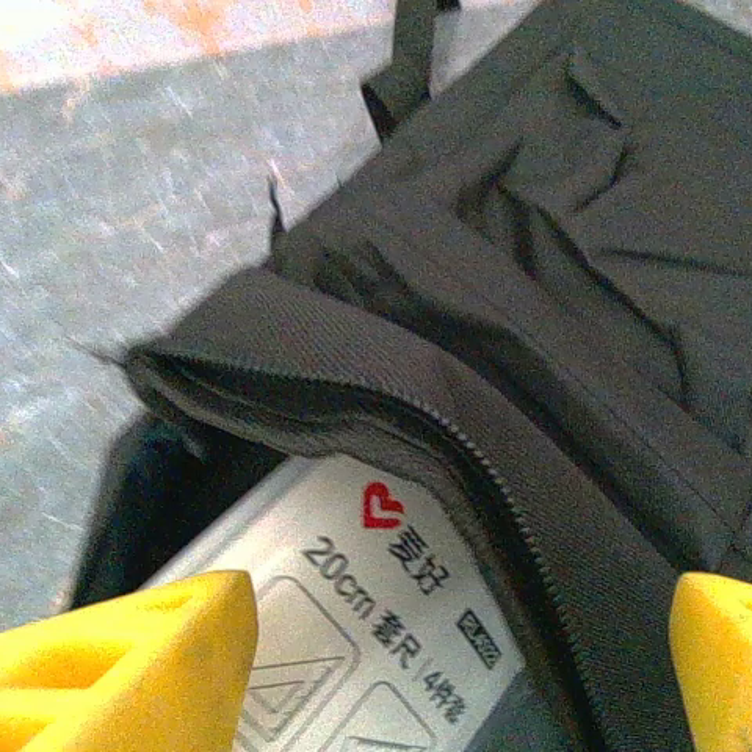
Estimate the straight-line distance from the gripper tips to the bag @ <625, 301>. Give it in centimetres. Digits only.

16.6

